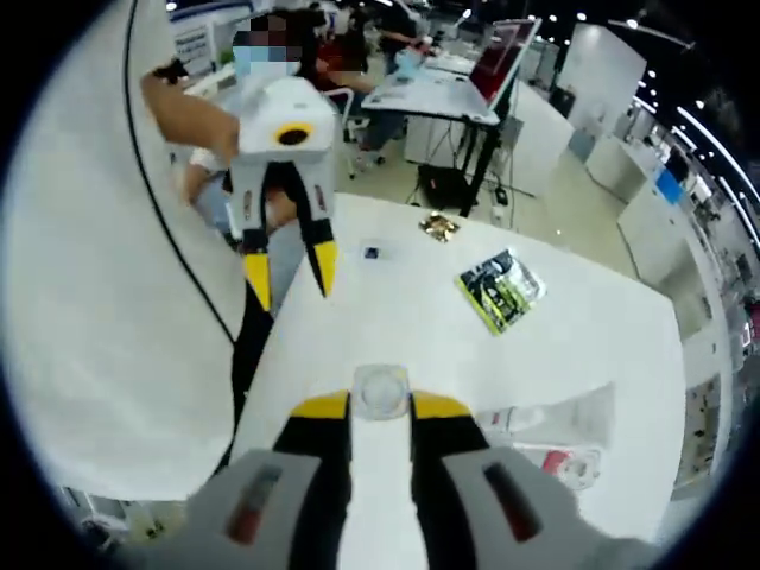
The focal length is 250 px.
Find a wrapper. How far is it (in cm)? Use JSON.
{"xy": [439, 227], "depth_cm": 44.7}
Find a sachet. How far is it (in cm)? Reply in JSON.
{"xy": [501, 289], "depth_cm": 38.4}
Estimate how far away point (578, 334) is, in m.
0.348
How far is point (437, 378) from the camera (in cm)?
30.9
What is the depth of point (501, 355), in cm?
32.8
